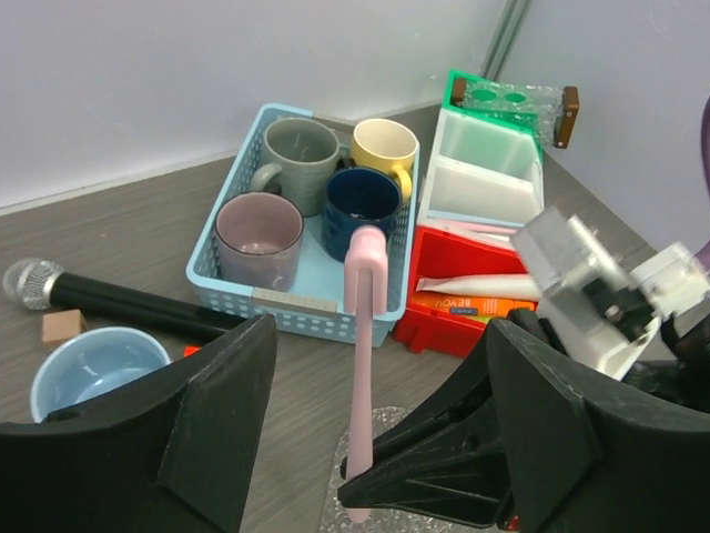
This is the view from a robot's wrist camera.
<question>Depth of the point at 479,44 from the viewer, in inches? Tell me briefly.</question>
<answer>The distance from the camera to the point at 479,44 is 32.9 in.</answer>
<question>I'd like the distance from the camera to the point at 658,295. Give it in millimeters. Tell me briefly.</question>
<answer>From the lens, the point at 658,295 is about 156 mm away.</answer>
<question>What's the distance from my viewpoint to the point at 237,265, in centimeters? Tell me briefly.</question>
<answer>The distance from the camera to the point at 237,265 is 48.4 cm.</answer>
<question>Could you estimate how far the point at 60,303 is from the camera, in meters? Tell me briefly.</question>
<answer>The estimated depth of the point at 60,303 from the camera is 0.475 m.</answer>
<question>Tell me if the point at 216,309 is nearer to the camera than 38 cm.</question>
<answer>nope</answer>
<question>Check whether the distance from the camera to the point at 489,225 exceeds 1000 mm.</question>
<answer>nope</answer>
